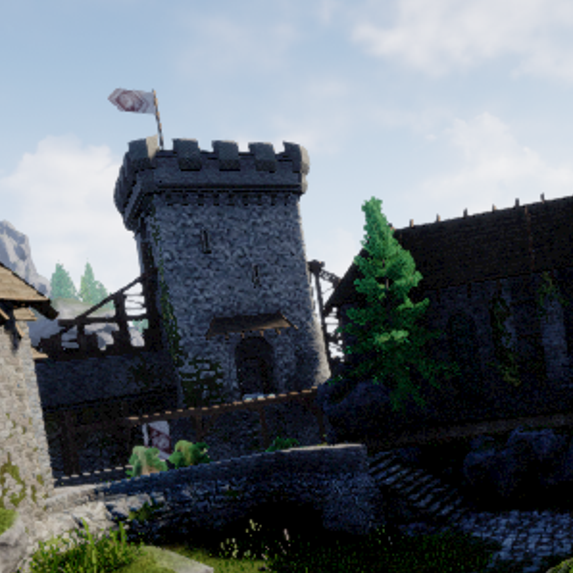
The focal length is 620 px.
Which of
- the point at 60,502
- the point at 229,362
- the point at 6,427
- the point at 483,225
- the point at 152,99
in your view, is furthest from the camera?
the point at 152,99

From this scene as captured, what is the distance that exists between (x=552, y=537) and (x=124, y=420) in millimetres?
28855

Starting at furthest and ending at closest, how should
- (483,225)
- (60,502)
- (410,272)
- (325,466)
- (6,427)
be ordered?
1. (483,225)
2. (410,272)
3. (325,466)
4. (60,502)
5. (6,427)

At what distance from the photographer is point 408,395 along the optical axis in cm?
2451

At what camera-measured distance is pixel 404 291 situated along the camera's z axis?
24610mm

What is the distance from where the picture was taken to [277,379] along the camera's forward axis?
1693 inches

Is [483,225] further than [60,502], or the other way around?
[483,225]

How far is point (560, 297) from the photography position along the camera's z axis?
24.5 metres

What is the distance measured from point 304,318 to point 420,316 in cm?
1975

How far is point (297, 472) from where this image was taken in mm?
19956

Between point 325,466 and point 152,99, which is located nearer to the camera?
point 325,466

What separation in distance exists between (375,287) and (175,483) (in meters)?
10.7

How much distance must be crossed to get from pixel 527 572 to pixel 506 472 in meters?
6.15

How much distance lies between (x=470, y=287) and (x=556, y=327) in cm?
407

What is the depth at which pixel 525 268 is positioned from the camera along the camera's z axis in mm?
25087

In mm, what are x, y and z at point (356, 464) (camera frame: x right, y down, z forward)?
(2231, 5616, 18733)

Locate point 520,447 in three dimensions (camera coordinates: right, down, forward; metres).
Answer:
(7.58, 5.20, 18.54)

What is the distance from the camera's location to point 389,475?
1900 centimetres

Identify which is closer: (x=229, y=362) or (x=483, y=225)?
(x=483, y=225)

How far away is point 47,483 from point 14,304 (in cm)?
619

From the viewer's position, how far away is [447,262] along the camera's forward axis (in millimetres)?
27137

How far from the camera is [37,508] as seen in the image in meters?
15.8

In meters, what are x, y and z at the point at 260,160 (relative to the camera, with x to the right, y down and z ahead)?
(-1.36, -8.25, 44.22)
